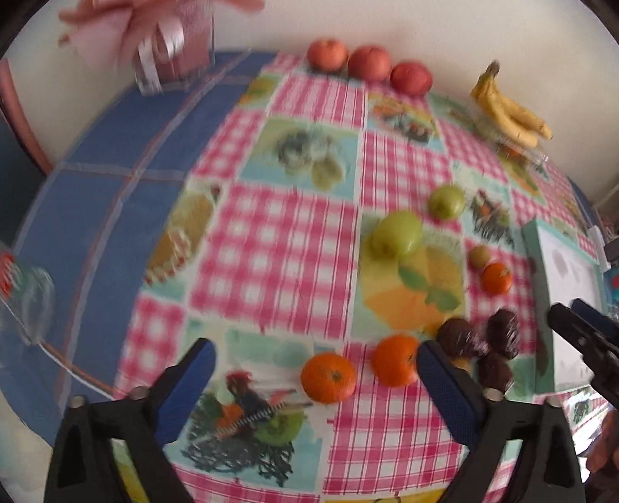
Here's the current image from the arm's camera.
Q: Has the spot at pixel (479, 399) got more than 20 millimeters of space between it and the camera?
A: yep
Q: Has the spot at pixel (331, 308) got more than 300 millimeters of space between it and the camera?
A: nope
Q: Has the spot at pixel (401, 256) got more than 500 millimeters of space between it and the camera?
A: nope
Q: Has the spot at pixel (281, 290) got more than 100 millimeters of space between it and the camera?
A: yep
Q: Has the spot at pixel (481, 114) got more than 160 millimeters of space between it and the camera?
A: yep
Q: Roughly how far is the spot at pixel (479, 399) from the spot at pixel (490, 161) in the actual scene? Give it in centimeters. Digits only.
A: 39.7
